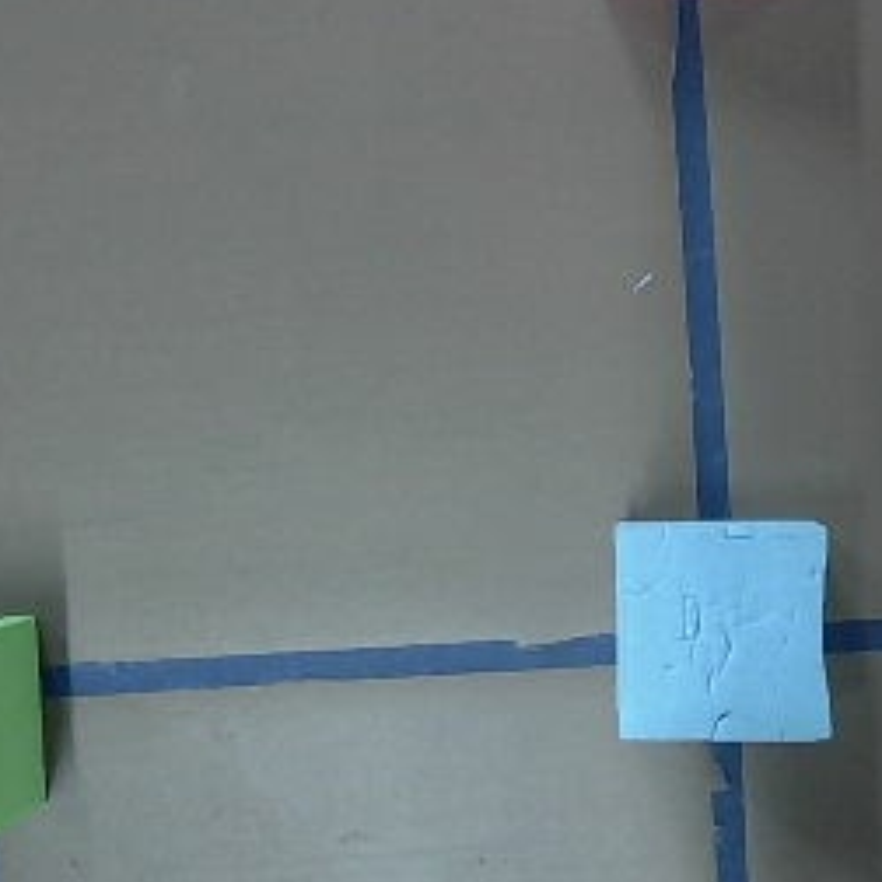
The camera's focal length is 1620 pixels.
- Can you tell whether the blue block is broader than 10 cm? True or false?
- False.
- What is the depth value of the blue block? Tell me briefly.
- Its depth is about 44.9 cm.
